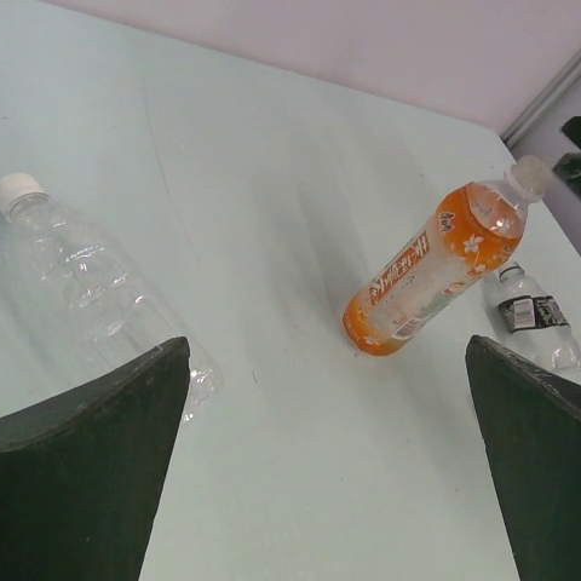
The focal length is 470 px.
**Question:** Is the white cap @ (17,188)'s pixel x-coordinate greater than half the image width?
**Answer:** No.

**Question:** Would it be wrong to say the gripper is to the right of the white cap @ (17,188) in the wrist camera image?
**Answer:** No.

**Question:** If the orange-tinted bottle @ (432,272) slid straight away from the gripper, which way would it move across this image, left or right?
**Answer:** Right.

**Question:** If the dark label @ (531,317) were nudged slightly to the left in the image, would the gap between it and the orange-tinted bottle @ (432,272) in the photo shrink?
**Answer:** Yes.

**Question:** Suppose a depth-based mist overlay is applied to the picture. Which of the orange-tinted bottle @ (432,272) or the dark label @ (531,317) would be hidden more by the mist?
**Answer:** The dark label.

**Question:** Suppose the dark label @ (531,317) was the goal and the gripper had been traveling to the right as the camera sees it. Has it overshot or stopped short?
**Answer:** Stopped short.

